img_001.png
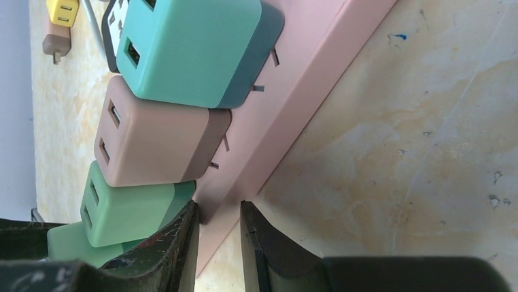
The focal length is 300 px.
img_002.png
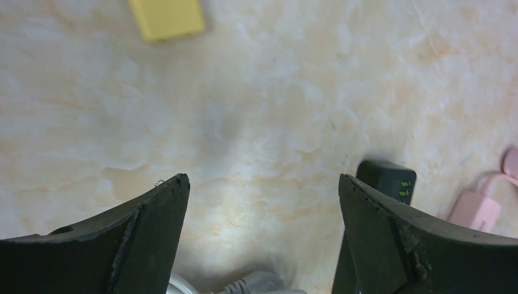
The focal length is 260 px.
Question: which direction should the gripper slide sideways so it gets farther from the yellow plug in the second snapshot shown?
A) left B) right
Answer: B

